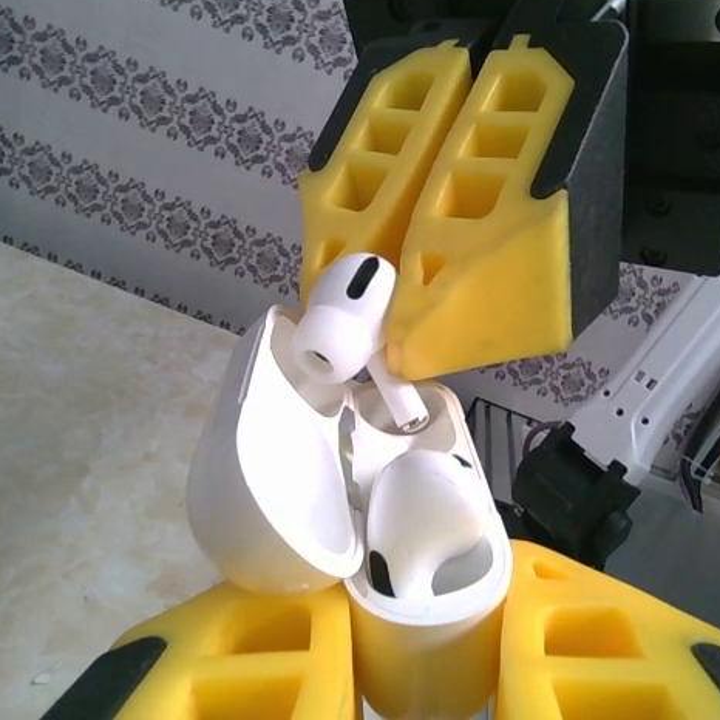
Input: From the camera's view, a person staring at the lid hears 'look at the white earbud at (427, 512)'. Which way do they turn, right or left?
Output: right
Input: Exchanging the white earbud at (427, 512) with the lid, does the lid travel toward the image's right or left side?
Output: right
